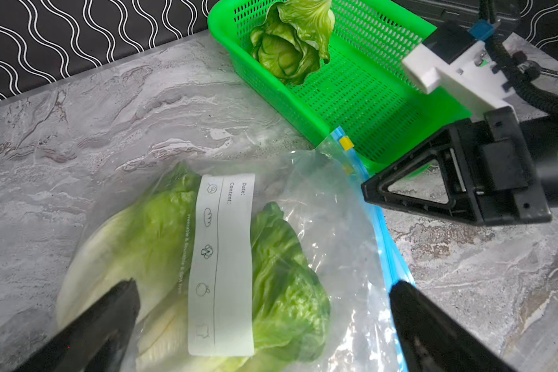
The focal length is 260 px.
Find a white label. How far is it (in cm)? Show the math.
Position in the image: (230, 219)
Endpoints: (191, 265), (251, 265)
Size in the image = 251 - 191 = 60 px
Real size ~ 4.9 cm
Depth = focal length * real size / size in the image = 260 * 4.9 / 60 = 21.2 cm
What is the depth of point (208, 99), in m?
0.45
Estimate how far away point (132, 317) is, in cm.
9.8
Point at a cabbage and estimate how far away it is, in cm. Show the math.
Position in the image: (290, 39)
Endpoints: (250, 39), (328, 41)
Size in the image = sqrt((328 - 250)**2 + (41 - 39)**2) = 78 px
Real size ~ 12.2 cm
Depth = focal length * real size / size in the image = 260 * 12.2 / 78 = 40.7 cm
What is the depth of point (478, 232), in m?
0.35
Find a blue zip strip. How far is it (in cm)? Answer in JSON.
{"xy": [395, 270], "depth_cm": 25.2}
